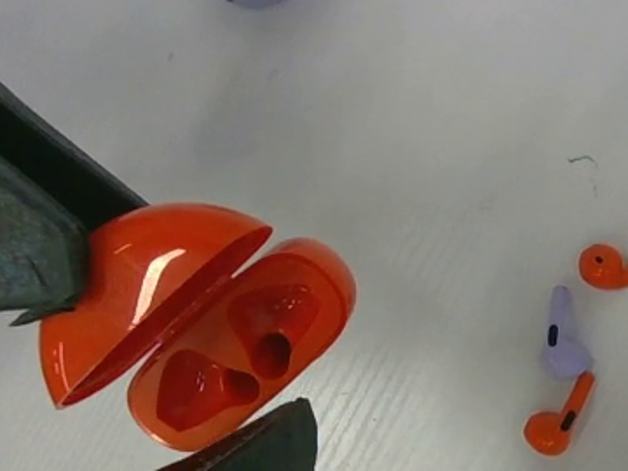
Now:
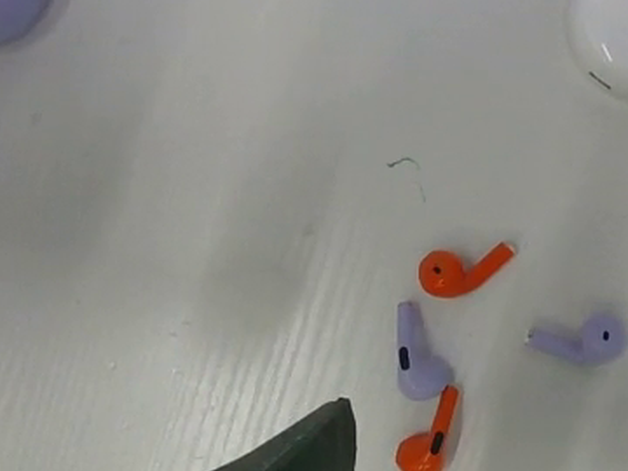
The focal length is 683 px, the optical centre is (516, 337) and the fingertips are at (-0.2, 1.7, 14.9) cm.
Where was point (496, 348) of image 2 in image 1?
out of view
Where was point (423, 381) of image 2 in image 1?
[563, 362]
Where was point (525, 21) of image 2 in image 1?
out of view
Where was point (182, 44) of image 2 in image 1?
[410, 30]
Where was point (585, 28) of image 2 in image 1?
out of view
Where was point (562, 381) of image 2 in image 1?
out of view
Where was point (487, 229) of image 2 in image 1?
out of view
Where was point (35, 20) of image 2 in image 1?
out of view
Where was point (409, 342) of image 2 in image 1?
[559, 322]
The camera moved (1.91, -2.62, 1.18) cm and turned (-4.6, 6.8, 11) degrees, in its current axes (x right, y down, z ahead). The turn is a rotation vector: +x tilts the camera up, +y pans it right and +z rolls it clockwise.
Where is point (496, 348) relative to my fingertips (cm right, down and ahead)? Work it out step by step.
Same point in image 1: out of view, so can't triangulate
Depth: about 23.3 cm
Right of the camera = (x - centre x) * depth / focal length = (496 - 516) * 23.3 / 683 = -0.7 cm
Down from the camera = (y - centre y) * depth / focal length = (348 - 337) * 23.3 / 683 = 0.4 cm
Offset = (right, down, depth) - fingertips = (-0.7, 0.4, 23.3) - (-0.2, 1.7, 14.9) = (-0.5, -1.3, 8.4) cm
If I closed now, would that point be between the fingertips? no
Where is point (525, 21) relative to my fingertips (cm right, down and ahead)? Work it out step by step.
Same point in image 1: out of view, so can't triangulate
Depth: about 23.0 cm
Right of the camera = (x - centre x) * depth / focal length = (525 - 516) * 23.0 / 683 = 0.3 cm
Down from the camera = (y - centre y) * depth / focal length = (21 - 337) * 23.0 / 683 = -10.6 cm
Offset = (right, down, depth) - fingertips = (0.3, -10.6, 23.0) - (-0.2, 1.7, 14.9) = (0.5, -12.3, 8.1) cm
If I closed now, would that point be between the fingertips? no
